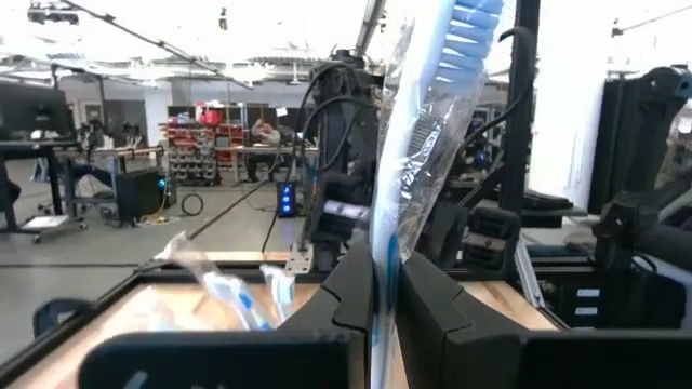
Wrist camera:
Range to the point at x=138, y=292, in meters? 0.636 meters
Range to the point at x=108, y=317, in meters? 0.552 meters
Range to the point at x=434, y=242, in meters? 0.302 meters
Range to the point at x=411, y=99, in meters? 0.091 meters
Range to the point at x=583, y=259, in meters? 0.791 meters
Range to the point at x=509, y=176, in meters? 0.633 meters
